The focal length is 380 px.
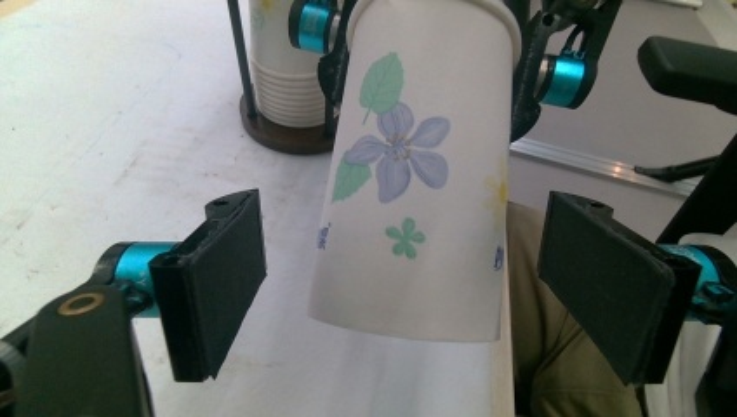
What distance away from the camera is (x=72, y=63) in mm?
349

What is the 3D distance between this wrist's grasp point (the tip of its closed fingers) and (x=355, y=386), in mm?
116

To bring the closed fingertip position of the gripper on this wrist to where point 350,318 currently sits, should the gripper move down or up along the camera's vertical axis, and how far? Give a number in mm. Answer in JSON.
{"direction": "down", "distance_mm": 18}

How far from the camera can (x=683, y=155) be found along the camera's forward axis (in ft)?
4.289

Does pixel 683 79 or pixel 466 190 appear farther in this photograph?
pixel 683 79

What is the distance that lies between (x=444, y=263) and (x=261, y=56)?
22.7 centimetres

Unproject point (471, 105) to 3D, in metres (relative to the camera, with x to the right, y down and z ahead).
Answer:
(0.026, -0.026, 0.094)

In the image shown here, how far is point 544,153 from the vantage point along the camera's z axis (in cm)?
125.8

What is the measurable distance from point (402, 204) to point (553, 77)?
0.073 metres

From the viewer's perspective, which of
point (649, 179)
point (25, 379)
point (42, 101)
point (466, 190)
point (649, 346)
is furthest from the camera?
point (649, 179)

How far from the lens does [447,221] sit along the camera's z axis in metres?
0.088

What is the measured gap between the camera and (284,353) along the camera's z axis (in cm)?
19.9

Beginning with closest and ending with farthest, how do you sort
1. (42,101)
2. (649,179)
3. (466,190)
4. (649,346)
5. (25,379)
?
(25,379), (649,346), (466,190), (42,101), (649,179)

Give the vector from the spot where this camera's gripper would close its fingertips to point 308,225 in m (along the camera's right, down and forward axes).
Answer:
(-0.050, 0.004, 0.140)

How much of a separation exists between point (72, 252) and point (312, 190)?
152mm

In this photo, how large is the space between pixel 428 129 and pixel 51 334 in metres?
0.080

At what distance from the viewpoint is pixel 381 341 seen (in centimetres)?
20.8

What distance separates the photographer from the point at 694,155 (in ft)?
4.301

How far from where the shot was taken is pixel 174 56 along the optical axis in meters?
0.370

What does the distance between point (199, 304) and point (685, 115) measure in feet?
6.350

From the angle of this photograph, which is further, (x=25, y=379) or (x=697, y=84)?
(x=697, y=84)

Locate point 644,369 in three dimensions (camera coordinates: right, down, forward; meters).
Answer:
(0.052, 0.030, 0.070)

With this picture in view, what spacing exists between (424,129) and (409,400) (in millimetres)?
154

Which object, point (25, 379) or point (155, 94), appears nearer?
point (25, 379)

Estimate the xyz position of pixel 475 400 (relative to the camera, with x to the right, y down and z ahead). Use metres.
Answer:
(0.055, 0.099, 0.193)

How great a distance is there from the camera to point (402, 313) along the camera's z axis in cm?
8.4

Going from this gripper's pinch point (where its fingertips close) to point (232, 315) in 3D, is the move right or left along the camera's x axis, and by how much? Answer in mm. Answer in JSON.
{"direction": "left", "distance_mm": 40}
